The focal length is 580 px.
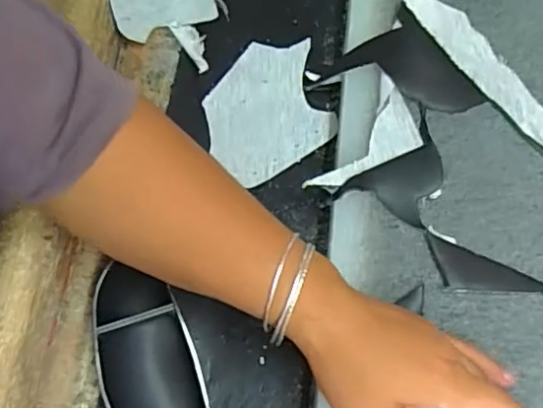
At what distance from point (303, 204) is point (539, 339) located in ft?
0.64

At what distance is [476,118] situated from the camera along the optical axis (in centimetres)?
45.3

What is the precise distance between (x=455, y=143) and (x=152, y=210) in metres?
0.24

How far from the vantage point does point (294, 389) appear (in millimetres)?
411

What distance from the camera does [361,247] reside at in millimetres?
412

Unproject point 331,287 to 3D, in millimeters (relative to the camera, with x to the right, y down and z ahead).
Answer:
(36, 50, 348)

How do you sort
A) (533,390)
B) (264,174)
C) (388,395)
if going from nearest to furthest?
(388,395), (533,390), (264,174)

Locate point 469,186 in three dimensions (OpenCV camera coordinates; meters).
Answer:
(0.148, -0.013, 0.431)

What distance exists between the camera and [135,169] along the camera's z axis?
328mm

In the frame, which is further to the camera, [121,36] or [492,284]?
[121,36]

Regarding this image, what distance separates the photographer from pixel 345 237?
415 millimetres

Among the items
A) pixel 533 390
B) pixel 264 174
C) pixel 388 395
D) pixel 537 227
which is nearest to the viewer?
pixel 388 395

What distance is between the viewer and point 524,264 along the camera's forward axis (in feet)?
1.33

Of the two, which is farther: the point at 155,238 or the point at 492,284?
the point at 492,284

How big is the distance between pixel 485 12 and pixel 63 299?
410 mm

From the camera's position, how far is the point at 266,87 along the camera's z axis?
499 mm

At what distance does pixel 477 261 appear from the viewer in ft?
1.34

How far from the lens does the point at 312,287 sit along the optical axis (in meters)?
0.34

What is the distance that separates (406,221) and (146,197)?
192 mm

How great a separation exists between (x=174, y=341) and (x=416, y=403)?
16.8 cm

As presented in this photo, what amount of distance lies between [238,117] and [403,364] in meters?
0.25

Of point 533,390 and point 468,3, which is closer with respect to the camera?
point 533,390

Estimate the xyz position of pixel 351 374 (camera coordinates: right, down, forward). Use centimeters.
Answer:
(4.5, 9.5, 32.3)
